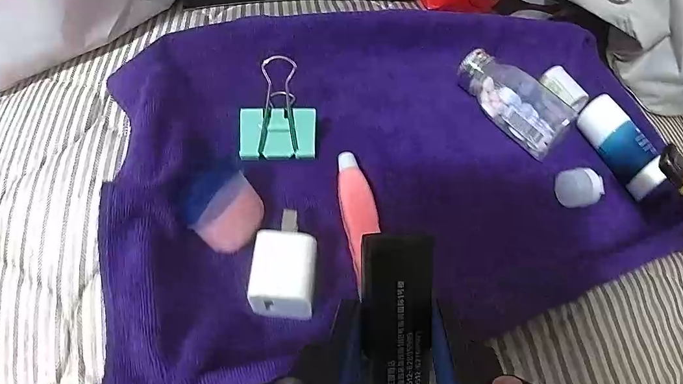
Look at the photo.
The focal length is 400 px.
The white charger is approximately 0.025 metres in width.
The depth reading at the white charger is 0.146 metres.
